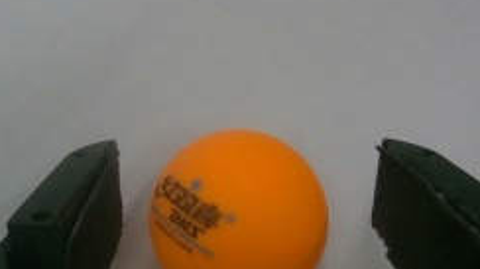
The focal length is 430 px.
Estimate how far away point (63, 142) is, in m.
0.13
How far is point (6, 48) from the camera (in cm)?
14.3
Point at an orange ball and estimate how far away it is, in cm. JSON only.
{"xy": [239, 218], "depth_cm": 7.9}
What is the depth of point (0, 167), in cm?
11.9
